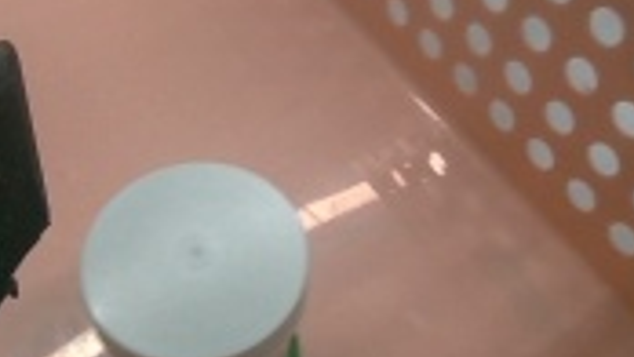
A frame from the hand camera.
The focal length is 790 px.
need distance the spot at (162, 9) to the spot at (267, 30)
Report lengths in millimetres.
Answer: about 34 mm
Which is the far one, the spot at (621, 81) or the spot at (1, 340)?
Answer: the spot at (1, 340)
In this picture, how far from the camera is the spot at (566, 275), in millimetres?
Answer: about 206 mm
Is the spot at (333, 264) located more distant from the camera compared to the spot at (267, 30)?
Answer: no
